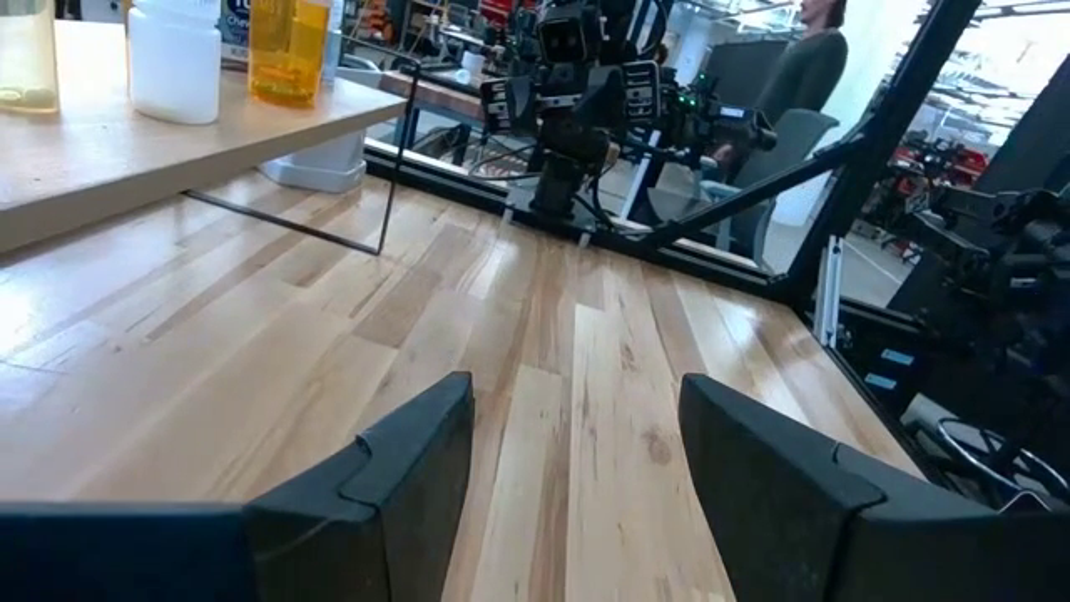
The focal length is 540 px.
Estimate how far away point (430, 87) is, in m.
1.666
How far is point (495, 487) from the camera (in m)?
0.308
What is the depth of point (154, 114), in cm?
23.2
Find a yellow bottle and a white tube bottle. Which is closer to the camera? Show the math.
Yellow bottle: at (280, 34), depth ≈ 30.2 cm
White tube bottle: at (173, 24), depth ≈ 21.7 cm
Depths: 21.7 < 30.2
Closer to the camera: white tube bottle
